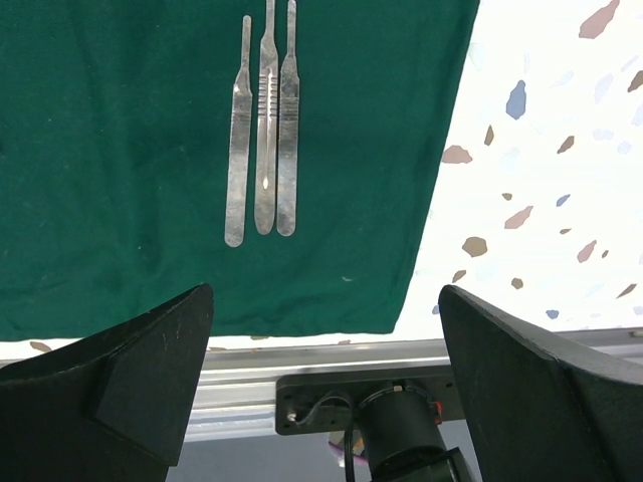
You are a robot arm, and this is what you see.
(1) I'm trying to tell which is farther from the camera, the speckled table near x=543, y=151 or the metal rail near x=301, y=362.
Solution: The metal rail is deeper.
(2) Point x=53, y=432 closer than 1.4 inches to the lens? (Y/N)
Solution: N
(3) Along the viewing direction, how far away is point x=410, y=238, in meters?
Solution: I'd estimate 0.258 meters.
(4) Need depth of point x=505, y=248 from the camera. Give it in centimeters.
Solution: Point x=505, y=248 sits about 28.4 centimeters away.
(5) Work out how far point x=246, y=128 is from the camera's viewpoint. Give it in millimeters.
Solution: Depth: 205 millimeters.
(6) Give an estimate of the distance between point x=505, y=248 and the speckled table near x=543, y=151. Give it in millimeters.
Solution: Somewhere around 73 millimeters.
